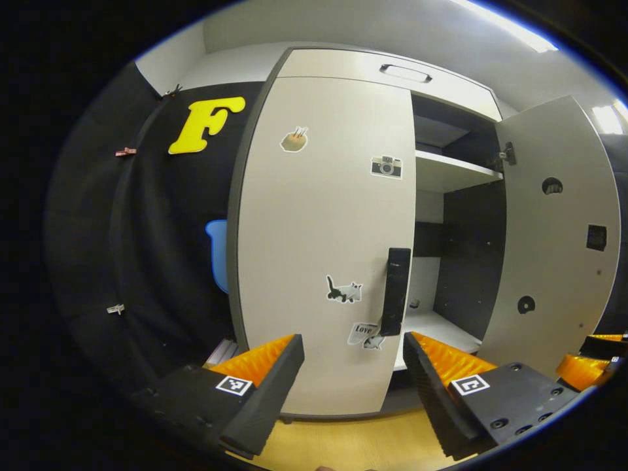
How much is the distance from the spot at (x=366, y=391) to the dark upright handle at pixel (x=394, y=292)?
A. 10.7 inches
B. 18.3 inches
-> A
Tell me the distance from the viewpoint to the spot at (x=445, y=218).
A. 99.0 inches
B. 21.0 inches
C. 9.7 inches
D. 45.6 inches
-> B
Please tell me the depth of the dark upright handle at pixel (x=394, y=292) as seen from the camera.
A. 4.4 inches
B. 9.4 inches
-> B
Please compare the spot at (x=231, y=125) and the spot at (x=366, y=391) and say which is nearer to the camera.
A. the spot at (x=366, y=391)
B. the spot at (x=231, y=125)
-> A
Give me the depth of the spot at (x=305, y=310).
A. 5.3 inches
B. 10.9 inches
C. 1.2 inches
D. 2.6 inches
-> B
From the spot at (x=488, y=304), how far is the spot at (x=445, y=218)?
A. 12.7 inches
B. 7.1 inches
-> A
